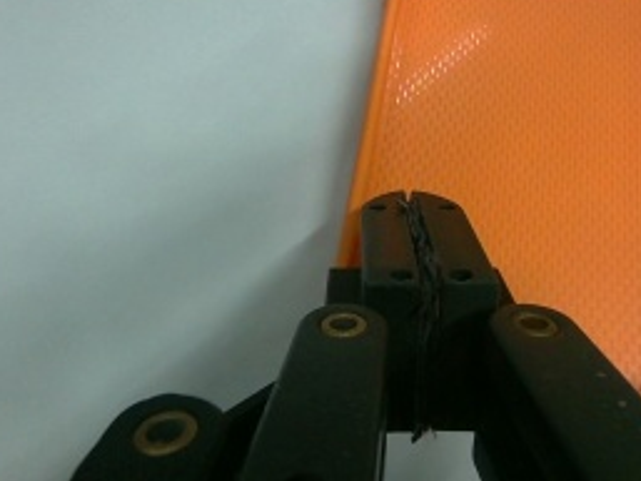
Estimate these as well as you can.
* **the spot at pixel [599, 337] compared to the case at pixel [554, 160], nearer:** The spot at pixel [599, 337]
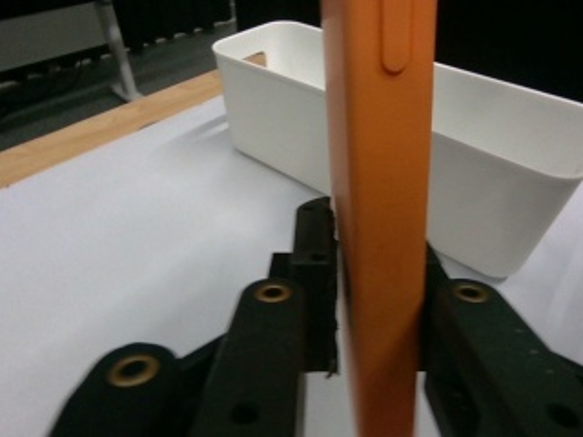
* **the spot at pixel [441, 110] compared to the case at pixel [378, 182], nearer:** The case at pixel [378, 182]
